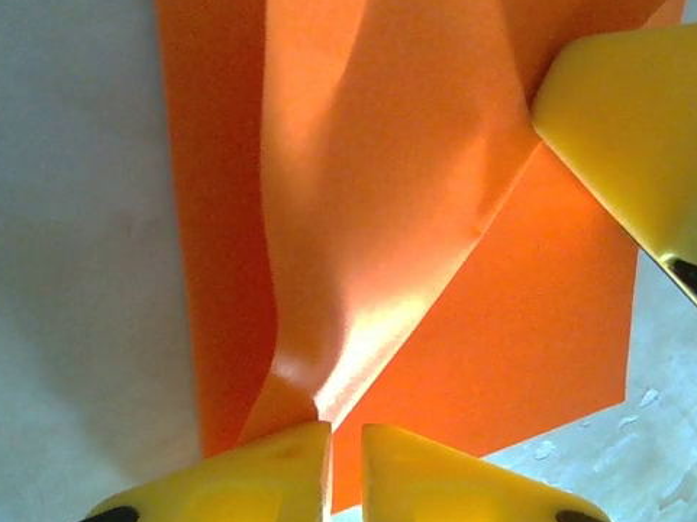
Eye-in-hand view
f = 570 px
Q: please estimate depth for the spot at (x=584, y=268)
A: 12.5cm
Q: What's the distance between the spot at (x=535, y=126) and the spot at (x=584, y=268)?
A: 4.6cm
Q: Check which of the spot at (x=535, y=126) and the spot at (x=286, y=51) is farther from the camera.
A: the spot at (x=535, y=126)
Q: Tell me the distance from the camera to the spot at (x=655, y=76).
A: 7.6cm
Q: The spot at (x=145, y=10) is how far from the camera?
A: 6.0cm
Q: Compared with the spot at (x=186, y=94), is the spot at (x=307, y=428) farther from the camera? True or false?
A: true
